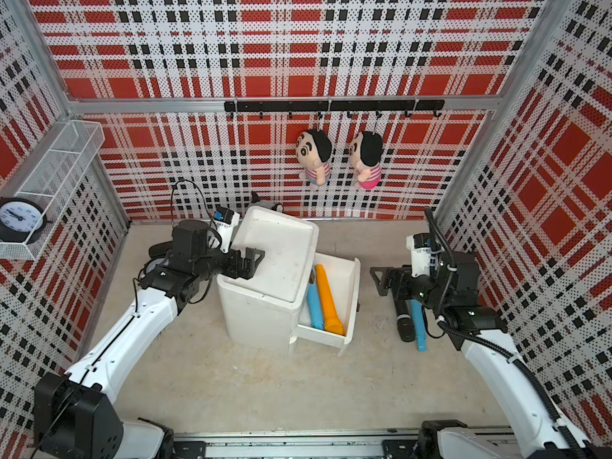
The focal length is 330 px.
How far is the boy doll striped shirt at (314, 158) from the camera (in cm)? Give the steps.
Edges: (314, 129), (314, 186)
Actual size ≈ 16.4 cm
Size in the image = 186 − 129 = 57 px
Depth = focal length × actual size ÷ size in the image = 330 × 16.4 ÷ 57 = 94.9 cm
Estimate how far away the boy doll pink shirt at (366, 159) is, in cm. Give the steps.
Edges: (366, 130), (366, 188)
Actual size ≈ 16.8 cm
Size in the image = 188 − 130 = 58 px
Depth = focal length × actual size ÷ size in the image = 330 × 16.8 ÷ 58 = 95.6 cm
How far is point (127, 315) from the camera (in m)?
0.506
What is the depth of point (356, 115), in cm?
96.7
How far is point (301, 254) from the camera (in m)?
0.827
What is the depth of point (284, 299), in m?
0.738
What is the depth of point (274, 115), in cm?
96.4
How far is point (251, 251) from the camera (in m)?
0.698
